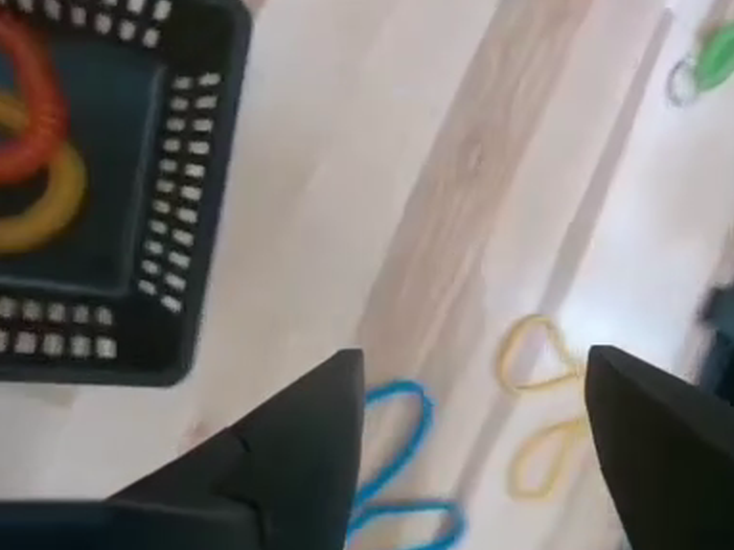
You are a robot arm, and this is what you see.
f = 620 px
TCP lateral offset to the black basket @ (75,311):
4.9 in to the left
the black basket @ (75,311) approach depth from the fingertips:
3.3 in
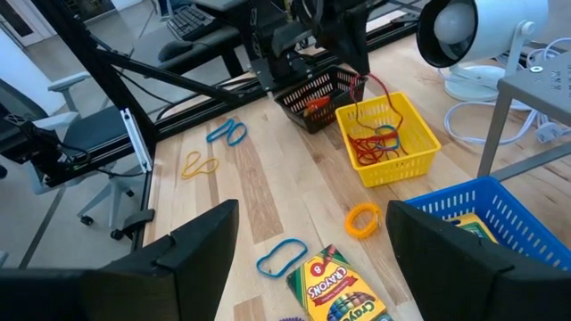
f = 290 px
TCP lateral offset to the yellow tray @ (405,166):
6.0 in to the right
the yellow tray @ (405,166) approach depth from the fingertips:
10.6 in
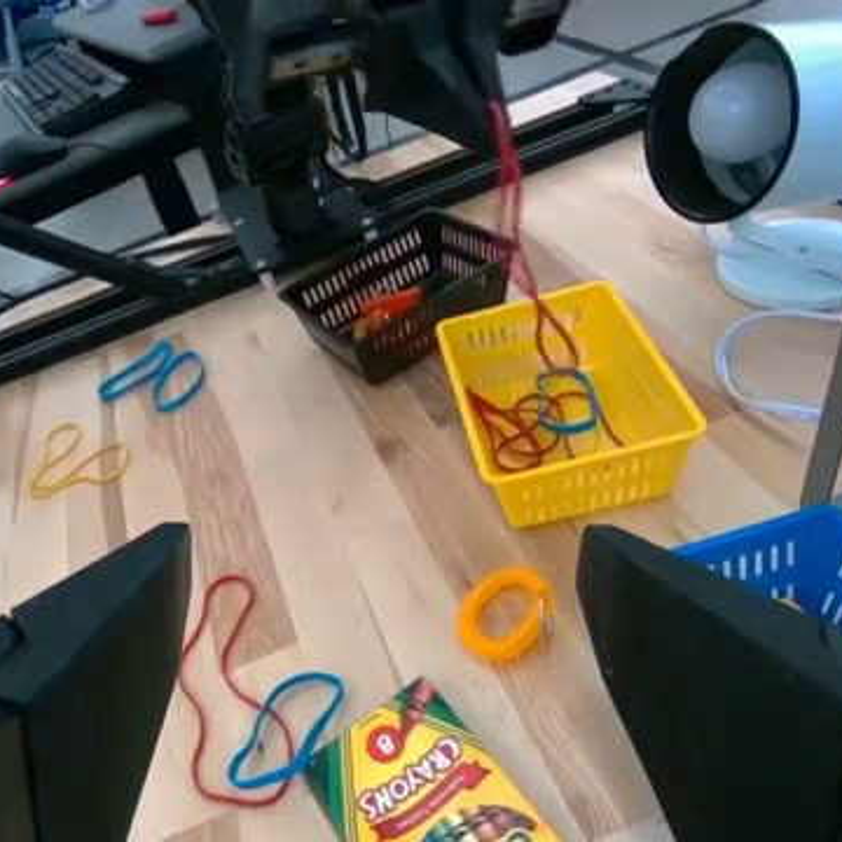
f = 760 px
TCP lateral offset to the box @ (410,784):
1.2 in to the right
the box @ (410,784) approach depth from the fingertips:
6.2 in
